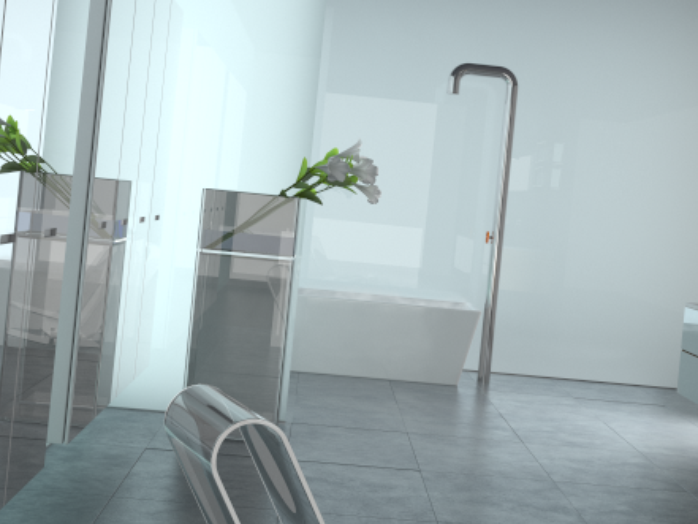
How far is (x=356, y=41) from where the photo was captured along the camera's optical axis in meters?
13.1

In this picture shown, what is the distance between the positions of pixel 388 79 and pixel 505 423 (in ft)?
13.7

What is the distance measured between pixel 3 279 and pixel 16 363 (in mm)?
442

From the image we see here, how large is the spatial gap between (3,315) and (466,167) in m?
8.89

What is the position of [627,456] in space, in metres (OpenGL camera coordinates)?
(1.84, -1.28, -9.21)

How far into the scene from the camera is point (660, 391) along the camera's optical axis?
12960 mm

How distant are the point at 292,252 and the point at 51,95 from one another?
3.66m

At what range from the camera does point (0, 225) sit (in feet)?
14.5

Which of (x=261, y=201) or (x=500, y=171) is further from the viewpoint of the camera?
(x=500, y=171)

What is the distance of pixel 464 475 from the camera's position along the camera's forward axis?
318 inches

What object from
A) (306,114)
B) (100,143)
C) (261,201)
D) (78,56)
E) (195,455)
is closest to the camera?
(195,455)

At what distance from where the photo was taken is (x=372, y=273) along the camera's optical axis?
1317 cm

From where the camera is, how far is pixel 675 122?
43.1 feet

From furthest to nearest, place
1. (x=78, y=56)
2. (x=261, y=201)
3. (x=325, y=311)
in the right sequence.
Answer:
(x=325, y=311) → (x=261, y=201) → (x=78, y=56)

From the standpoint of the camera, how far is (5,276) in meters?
4.55

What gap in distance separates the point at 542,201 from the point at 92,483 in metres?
7.05

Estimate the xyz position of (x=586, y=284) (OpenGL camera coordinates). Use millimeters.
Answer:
(2251, -211, -13206)

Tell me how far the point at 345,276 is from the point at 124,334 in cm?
575

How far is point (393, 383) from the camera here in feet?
38.7

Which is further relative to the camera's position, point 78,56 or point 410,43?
point 410,43

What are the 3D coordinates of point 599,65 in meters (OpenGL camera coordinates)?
(2.37, 1.86, -13.11)

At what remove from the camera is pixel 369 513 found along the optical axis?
6.91 metres

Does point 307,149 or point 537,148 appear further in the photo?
point 537,148
